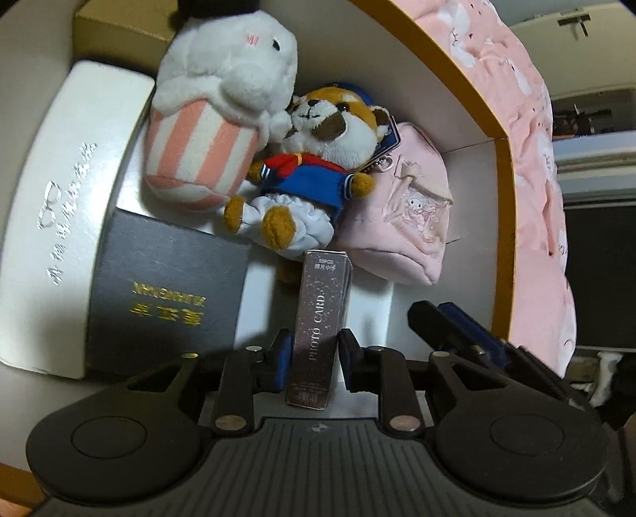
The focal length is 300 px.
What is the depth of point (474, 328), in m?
0.144
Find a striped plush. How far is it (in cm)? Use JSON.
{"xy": [215, 119], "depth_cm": 11.4}
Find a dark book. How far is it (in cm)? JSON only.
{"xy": [167, 286], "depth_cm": 12.5}
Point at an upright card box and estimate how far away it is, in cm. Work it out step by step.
Position in the image: (320, 318)
Opposite edges: (306, 408), (330, 251)
Size in pixels = sqrt((330 - 306)**2 + (408 - 251)**2) = 159 px
Real size ~ 8.0 cm
Distance from the camera = focal length * real size / size in pixels = 300 * 8.0 / 159 = 15.1 cm
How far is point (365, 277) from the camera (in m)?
0.242
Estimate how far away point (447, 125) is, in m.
0.200
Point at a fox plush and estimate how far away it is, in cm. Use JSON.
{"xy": [318, 159], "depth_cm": 16.0}
